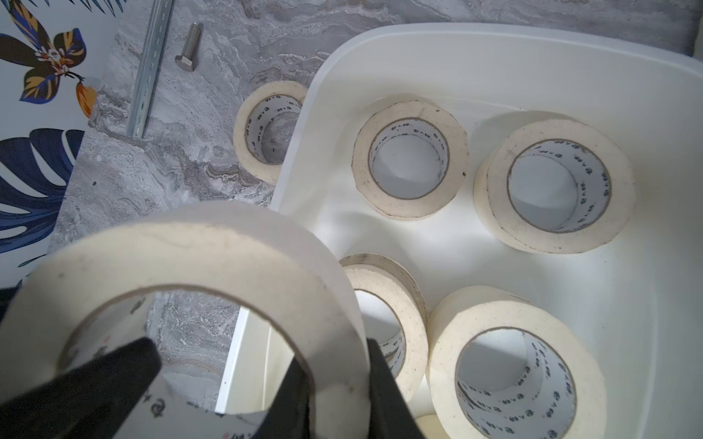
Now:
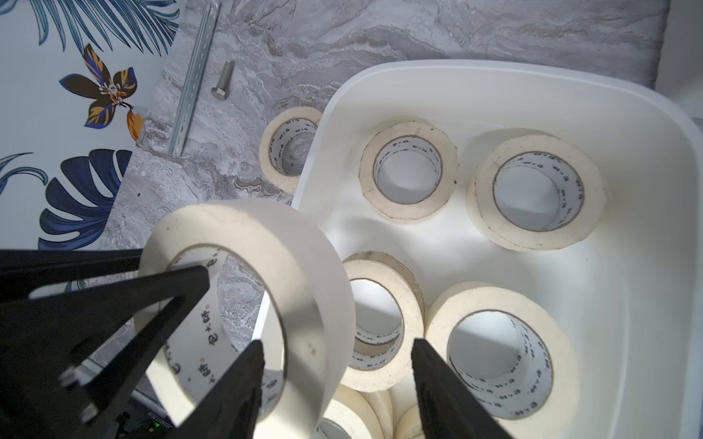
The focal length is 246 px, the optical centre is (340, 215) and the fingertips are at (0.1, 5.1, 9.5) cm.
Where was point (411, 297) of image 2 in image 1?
[413, 311]
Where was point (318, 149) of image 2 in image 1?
[303, 134]
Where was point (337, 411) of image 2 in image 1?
out of view
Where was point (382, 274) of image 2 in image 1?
[380, 285]
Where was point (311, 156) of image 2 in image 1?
[294, 142]
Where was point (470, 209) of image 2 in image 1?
[478, 205]
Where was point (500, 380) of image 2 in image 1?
[507, 394]
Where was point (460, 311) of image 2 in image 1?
[471, 329]
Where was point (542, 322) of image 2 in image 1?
[565, 341]
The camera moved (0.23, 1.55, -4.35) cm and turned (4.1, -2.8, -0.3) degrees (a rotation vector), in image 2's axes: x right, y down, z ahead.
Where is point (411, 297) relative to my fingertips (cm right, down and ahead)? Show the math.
Match in image 1: (413, 311)
Lens distortion: small
With the camera's turn undone = (413, 311) rotated by (-4.1, 2.8, 0.3) degrees = (428, 334)
Parallax in y = 334 - 297 = 37 px
Pixels from centre = 334 - 215 = 119 px
Depth = (focal length * move down - pixels from centre * move ahead) / parallax = (246 * 1.55 - 119 * (-4.35)) / 37 = (381.3 - (-517.65)) / 37 = 898.95 / 37 = 24.3 cm
Right of the camera ~ 7.0 cm
Down from the camera ~ 7.6 cm
Offset = (right, down, depth) - fingertips = (7.0, 7.6, 24.3) - (0.1, 5.1, 9.5) = (6.9, 2.5, 14.8) cm
Is that point where the fingertips would close? no
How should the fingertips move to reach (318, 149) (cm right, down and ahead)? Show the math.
Match in image 1: (303, 134)
Lens distortion: small
With the camera's turn undone = (303, 134) rotated by (-4.1, 2.8, 0.3) degrees = (316, 153)
Parallax in y = 153 - 149 = 4 px, too small to triangulate
Estimated depth ~ 28.0 cm
Right of the camera ~ -2.5 cm
Down from the camera ~ -6.9 cm
Offset = (right, down, depth) - fingertips = (-2.5, -6.9, 28.0) - (0.1, 5.1, 9.5) = (-2.6, -12.0, 18.5) cm
Is that point where the fingertips would close? no
